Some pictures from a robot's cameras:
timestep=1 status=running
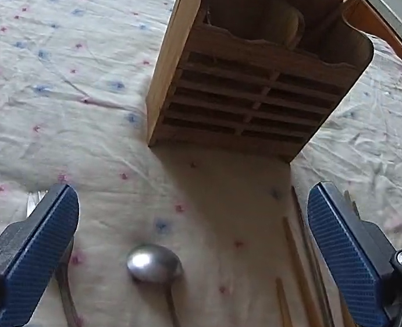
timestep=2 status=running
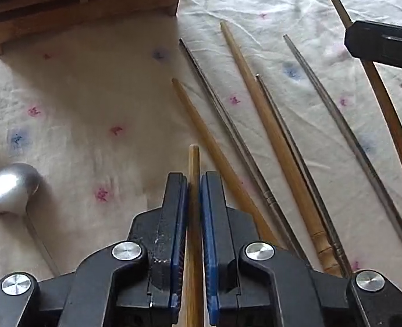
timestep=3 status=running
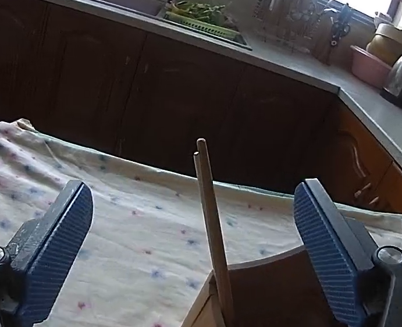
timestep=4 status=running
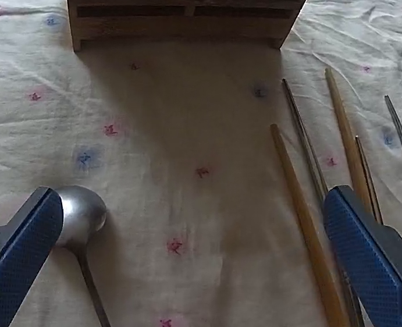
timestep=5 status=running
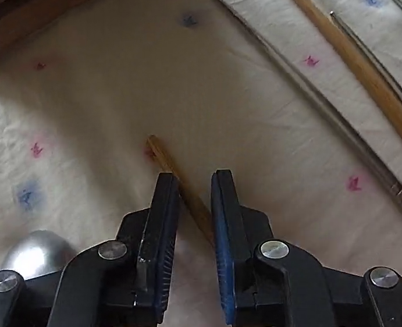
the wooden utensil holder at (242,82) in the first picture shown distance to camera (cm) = 24.9
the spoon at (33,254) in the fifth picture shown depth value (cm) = 12.3
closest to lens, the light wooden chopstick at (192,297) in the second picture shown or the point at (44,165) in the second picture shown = light wooden chopstick at (192,297) in the second picture shown
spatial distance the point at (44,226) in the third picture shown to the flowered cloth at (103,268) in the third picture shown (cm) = 27.5
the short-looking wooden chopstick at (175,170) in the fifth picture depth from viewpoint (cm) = 13.3
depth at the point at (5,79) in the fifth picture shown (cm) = 15.4
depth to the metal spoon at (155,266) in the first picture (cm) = 22.3
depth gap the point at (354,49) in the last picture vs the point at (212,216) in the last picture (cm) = 2.5
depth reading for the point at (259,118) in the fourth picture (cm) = 20.3
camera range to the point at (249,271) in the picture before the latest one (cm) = 16.4
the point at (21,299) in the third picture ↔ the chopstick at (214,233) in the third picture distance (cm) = 12.2
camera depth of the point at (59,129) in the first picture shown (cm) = 26.2
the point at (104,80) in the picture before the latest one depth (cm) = 19.2
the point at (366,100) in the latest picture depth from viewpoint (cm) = 13.8
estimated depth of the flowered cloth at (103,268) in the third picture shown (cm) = 34.2
